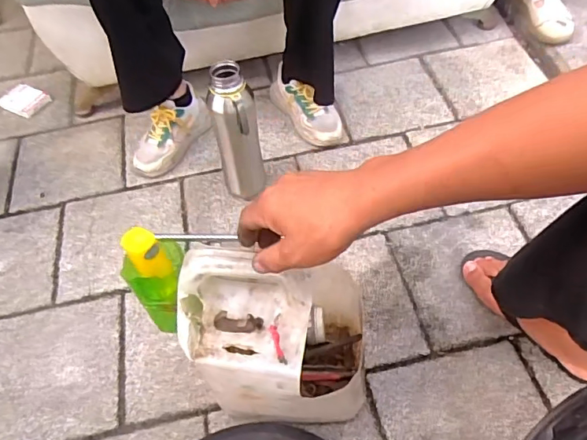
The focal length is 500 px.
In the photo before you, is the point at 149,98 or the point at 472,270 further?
the point at 149,98

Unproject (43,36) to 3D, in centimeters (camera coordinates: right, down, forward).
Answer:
(-50.6, -37.2, 100.4)

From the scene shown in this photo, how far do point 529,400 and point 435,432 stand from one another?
15.4 cm

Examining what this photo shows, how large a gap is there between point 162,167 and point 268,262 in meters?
0.64

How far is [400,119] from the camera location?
43.90 inches

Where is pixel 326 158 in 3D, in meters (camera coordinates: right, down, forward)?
(0.072, -0.133, 1.069)

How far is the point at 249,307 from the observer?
22.33 inches

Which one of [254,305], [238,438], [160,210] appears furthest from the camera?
[160,210]

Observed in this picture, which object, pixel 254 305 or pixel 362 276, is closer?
pixel 254 305

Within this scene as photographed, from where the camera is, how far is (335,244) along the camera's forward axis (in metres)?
0.42

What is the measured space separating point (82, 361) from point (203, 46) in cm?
68.9

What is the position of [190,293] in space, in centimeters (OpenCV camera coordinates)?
(-11.3, 8.0, 53.9)

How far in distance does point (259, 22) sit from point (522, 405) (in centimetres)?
88.7

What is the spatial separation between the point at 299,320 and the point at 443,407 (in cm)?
34.6

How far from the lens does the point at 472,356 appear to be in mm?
788

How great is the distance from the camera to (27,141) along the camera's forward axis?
1113 mm

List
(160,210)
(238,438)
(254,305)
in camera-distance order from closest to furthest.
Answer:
(254,305), (238,438), (160,210)

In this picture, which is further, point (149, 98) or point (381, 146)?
point (381, 146)

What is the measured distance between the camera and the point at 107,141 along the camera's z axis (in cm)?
111.1

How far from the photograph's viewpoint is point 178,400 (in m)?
0.77

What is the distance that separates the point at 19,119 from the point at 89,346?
65.1 cm

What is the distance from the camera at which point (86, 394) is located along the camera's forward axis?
0.78 metres

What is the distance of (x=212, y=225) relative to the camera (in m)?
0.97
